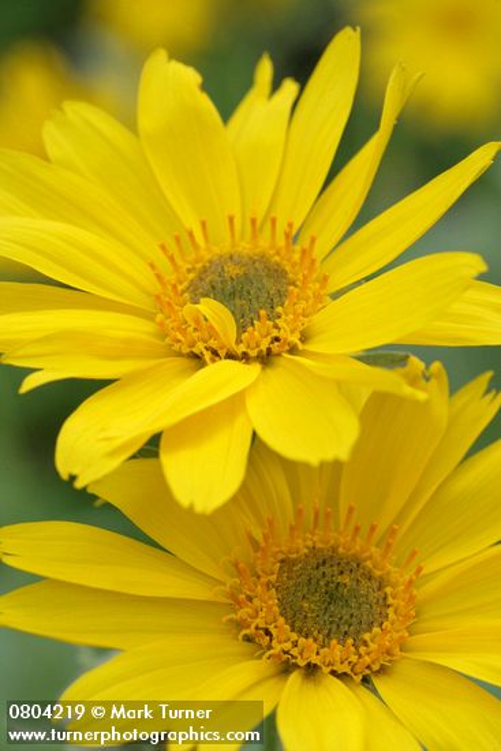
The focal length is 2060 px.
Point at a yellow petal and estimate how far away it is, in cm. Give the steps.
Location: (317, 129)
Edges: (280, 230), (351, 29)
Apparent span = sqrt((351 - 280)^2 + (230 - 29)^2) = 213 px
Real span ≈ 2.7 cm
Depth = focal length * real span / apparent span = 2060 * 2.7 / 213 = 26.1 cm
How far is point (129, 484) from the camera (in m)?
0.238
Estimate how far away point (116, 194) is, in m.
0.262
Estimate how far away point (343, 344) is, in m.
0.231
